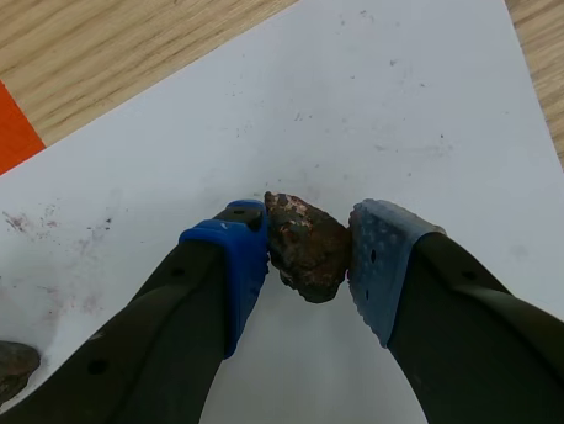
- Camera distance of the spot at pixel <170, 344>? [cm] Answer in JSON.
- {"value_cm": 8.6}
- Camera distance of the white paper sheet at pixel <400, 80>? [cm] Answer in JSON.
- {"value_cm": 12.6}
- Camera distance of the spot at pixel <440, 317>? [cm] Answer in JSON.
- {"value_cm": 9.8}
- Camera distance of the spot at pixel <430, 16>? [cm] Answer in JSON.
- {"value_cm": 12.3}
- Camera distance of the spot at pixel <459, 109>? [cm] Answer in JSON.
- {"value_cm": 13.0}
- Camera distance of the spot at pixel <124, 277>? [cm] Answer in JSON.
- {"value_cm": 13.0}
